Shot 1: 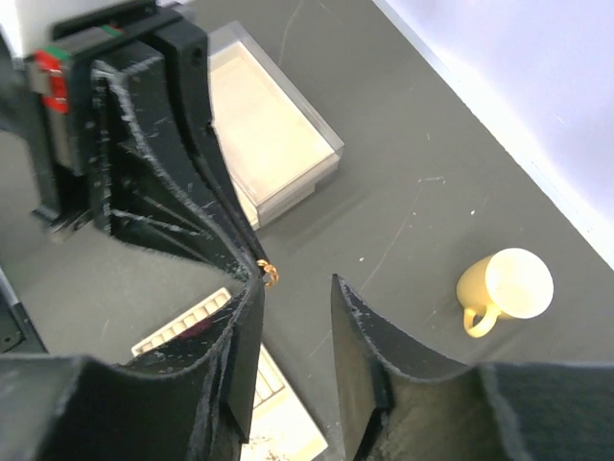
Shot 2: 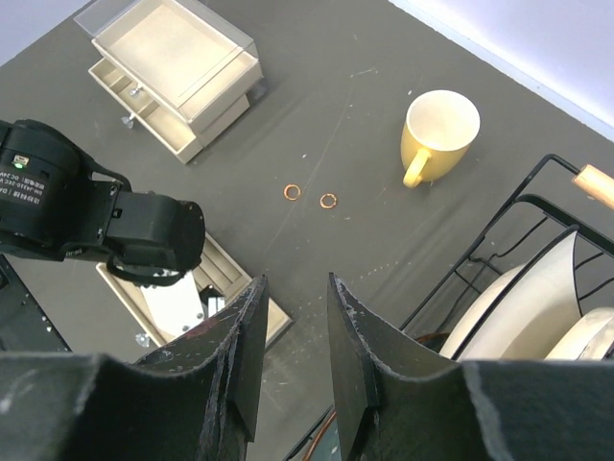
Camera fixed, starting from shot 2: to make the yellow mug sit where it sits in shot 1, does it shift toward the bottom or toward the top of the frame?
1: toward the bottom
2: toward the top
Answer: 1
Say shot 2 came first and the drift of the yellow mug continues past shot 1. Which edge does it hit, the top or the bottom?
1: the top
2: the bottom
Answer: 2
